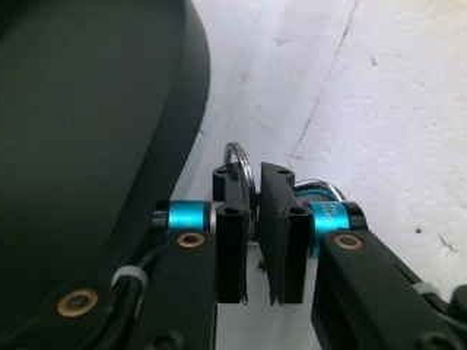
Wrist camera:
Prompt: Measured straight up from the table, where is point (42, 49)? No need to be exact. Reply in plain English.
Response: Measured up from the table, point (42, 49) is at 0 cm.

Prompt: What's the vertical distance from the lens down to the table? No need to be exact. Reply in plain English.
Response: The lens's height over the table is 12 cm.

